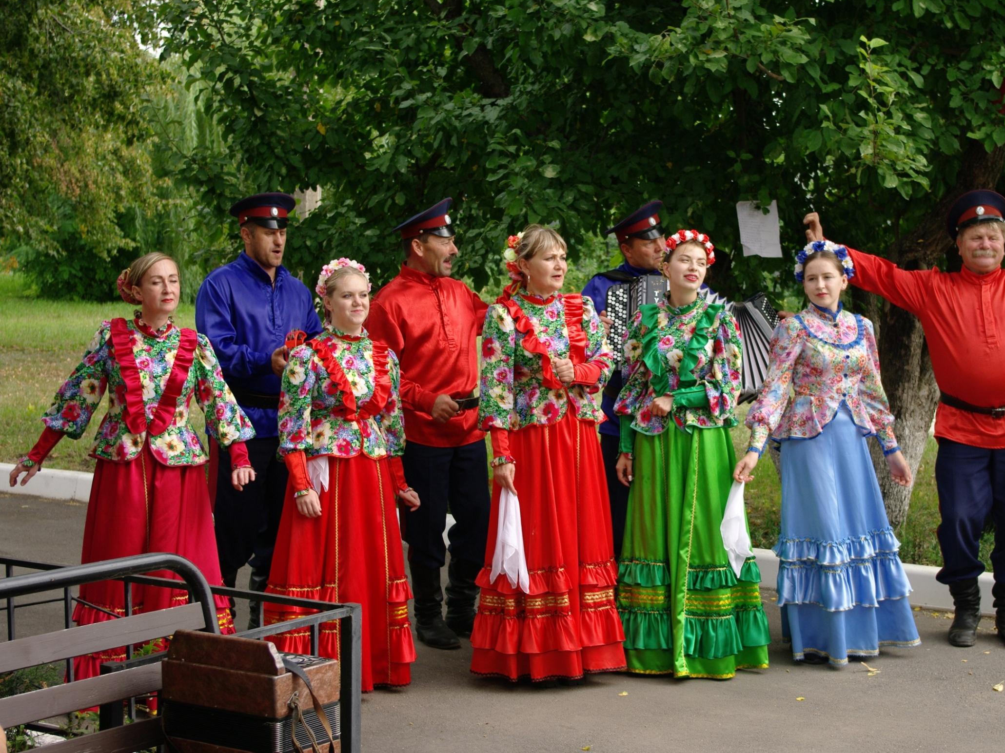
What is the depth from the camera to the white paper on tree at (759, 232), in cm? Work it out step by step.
Edges: (775, 200), (775, 257)
True span across the line of sight ≈ 33.3 cm
Span in the image = 257 - 200 = 57 px
Focal length ≈ 1200 px
Distance from the camera = focal length · true span / span in the image = 1200 · 33.3 / 57 = 701.1 cm
